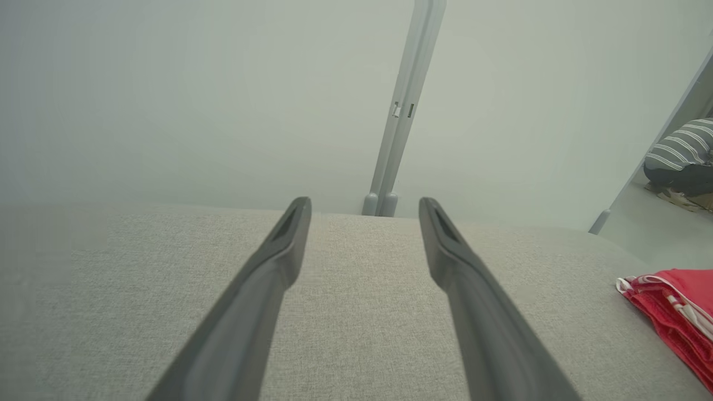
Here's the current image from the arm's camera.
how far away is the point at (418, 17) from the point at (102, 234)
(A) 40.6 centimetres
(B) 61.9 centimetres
(B)
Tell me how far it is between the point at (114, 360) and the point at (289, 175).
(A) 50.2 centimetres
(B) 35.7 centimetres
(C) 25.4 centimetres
(A)
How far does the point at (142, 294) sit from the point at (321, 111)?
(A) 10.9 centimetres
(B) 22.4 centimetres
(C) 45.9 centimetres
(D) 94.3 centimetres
(C)
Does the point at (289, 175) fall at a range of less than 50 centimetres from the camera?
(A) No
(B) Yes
(A)
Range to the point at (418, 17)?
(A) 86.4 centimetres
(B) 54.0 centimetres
(B)
